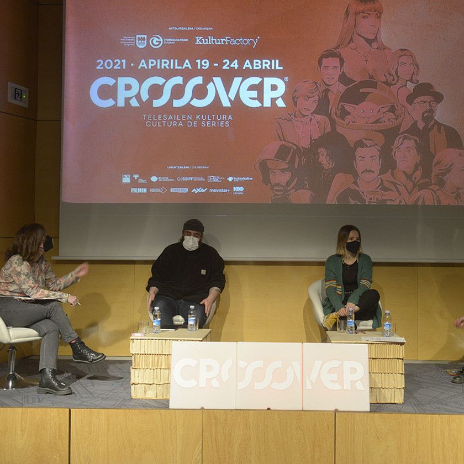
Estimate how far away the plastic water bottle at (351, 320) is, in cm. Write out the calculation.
Edge pixels: (351, 307), (351, 334)
True size: about 18.8 cm
Apparent size = 334 - 307 = 27 px
Focal length: about 600 px
Distance from the camera = focal length * true size / apparent size = 600 * 18.8 / 27 = 417.8 cm
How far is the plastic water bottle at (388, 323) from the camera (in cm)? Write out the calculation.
Edge pixels: (387, 309), (387, 337)
True size: about 18.0 cm
Apparent size = 337 - 309 = 28 px
Distance from the camera = focal length * true size / apparent size = 600 * 18.0 / 28 = 385.7 cm
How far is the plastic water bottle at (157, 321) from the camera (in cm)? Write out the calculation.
Edge pixels: (157, 306), (157, 333)
True size: about 18.5 cm
Apparent size = 333 - 306 = 27 px
Distance from the camera = focal length * true size / apparent size = 600 * 18.5 / 27 = 411.1 cm
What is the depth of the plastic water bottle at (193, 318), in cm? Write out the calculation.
Edge pixels: (192, 305), (192, 331)
True size: about 18.5 cm
Apparent size = 331 - 305 = 26 px
Distance from the camera = focal length * true size / apparent size = 600 * 18.5 / 26 = 426.9 cm
